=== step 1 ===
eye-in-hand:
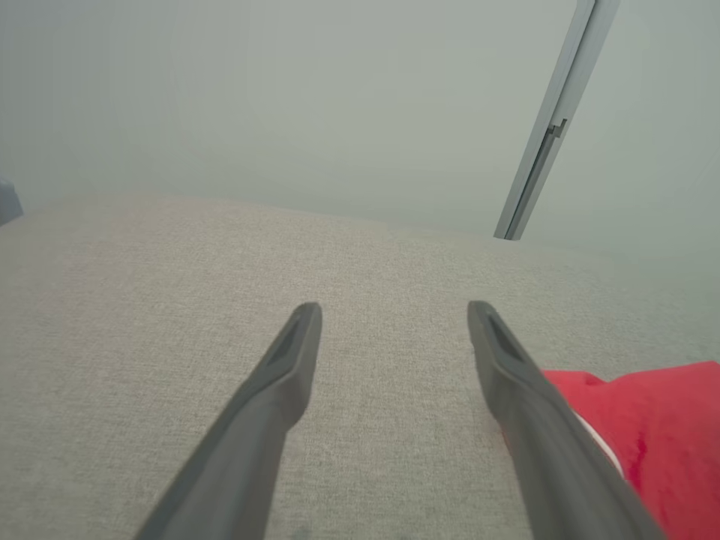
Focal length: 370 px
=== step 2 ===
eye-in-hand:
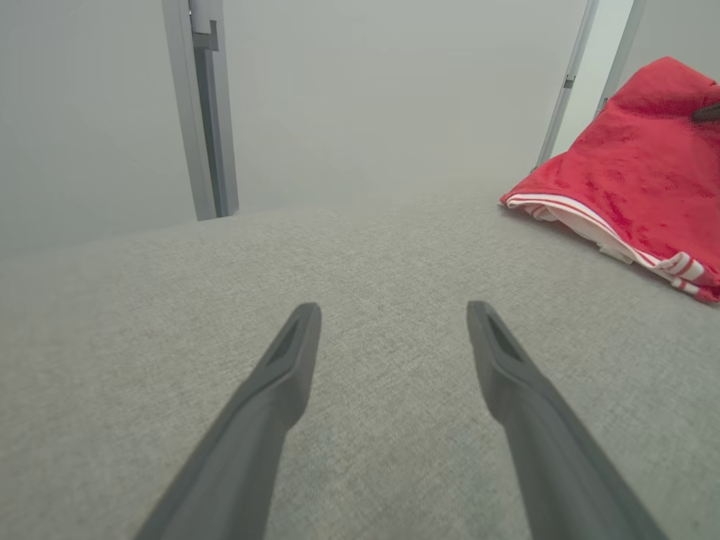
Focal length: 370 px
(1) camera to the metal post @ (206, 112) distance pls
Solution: Depth: 53.6 cm.
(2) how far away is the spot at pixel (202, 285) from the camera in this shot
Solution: Around 22.7 cm.
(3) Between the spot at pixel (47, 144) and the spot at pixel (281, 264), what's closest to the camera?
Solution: The spot at pixel (281, 264) is closer to the camera.
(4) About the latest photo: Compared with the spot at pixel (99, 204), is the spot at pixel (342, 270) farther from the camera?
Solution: Nope.
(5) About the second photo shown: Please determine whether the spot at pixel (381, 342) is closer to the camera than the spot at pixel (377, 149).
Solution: Yep.
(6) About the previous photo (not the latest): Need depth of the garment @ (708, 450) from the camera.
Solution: 17.3 cm or so.
